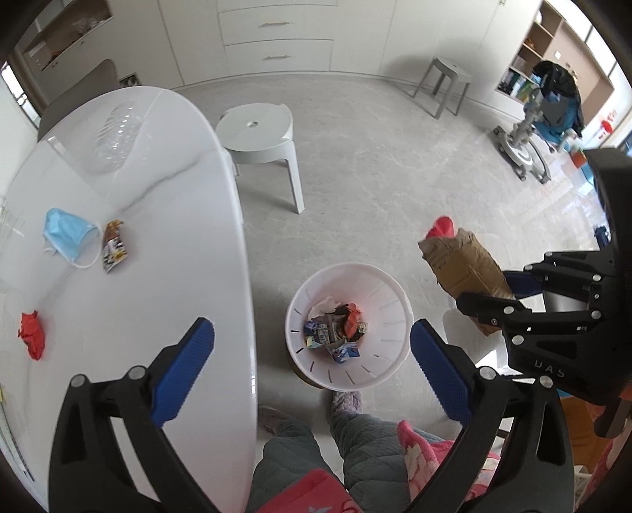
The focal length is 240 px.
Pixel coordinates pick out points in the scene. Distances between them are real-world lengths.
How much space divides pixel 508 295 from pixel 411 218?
107.2cm

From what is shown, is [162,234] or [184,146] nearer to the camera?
[162,234]

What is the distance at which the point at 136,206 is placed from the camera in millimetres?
258

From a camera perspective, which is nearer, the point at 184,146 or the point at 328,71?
the point at 184,146

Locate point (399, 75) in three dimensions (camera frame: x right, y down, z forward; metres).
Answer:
(0.717, -1.487, 1.483)

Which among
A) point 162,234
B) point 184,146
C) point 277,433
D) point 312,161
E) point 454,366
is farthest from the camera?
point 312,161

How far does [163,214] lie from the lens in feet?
0.839

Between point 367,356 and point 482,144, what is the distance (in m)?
1.841

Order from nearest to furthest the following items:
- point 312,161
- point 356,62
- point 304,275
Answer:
point 304,275 < point 312,161 < point 356,62

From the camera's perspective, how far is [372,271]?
0.474m

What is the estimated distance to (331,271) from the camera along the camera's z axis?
486mm

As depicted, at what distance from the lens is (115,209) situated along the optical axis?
257mm

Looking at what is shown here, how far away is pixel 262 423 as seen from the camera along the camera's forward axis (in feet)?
2.533

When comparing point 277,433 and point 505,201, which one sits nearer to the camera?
point 277,433

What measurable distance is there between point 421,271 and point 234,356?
3.301 feet

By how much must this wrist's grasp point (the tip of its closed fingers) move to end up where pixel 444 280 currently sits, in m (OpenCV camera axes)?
(0.096, -0.018, 0.027)

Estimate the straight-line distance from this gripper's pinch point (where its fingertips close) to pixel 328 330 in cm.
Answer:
52.2

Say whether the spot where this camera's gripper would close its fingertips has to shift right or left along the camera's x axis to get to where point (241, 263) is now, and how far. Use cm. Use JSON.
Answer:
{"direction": "left", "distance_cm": 7.1}

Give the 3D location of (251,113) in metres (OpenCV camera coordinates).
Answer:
(-0.217, -0.518, 0.751)

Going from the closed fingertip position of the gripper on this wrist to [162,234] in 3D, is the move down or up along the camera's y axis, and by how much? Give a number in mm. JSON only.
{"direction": "up", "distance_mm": 61}

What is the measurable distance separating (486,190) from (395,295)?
1.324 m

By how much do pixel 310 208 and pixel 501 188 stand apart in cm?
136.4

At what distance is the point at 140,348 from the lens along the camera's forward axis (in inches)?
8.03

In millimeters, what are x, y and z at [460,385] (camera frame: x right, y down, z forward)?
(50, 43, 62)

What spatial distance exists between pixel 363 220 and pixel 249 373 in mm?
987

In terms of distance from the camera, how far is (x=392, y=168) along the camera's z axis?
48.13 inches

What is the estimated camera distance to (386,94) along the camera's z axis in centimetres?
148.3
